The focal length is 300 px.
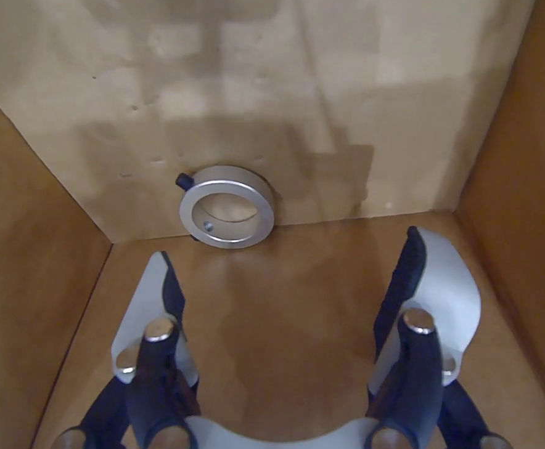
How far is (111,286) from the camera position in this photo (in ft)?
0.576

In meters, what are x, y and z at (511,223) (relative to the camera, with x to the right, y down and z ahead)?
(0.106, -0.001, 0.121)

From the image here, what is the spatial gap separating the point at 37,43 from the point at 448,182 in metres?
0.193

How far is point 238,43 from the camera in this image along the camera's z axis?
113 mm

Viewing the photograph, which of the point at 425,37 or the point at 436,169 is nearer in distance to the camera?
the point at 425,37

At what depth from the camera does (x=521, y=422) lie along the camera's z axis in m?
0.093

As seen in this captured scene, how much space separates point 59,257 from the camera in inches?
6.20

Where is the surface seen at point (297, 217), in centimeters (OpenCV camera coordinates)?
(1.3, -0.4, 17.5)

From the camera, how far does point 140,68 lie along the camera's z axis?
120mm

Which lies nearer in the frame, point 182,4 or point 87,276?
point 182,4

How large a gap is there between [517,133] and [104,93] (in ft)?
0.566

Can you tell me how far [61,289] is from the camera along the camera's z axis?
0.511 ft

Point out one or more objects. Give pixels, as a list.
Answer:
- metal ring [229,215]

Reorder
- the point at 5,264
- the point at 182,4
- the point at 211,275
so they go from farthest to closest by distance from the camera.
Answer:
the point at 211,275 → the point at 5,264 → the point at 182,4

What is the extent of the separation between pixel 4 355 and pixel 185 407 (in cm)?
10.5

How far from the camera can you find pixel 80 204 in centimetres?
17.3

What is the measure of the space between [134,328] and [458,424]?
9.6 centimetres

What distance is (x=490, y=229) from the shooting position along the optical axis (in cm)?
13.7
